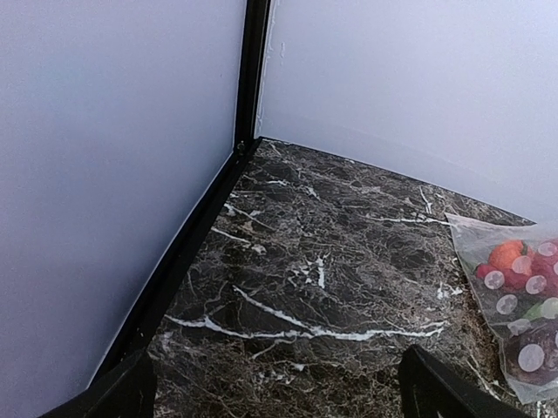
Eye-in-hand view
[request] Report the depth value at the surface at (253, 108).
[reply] About 490 millimetres.
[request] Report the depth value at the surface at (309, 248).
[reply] About 334 millimetres.
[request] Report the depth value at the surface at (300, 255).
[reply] About 324 millimetres.
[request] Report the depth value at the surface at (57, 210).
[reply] About 155 millimetres.
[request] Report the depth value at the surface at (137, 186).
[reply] About 246 millimetres.
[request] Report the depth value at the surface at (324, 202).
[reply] About 399 millimetres.
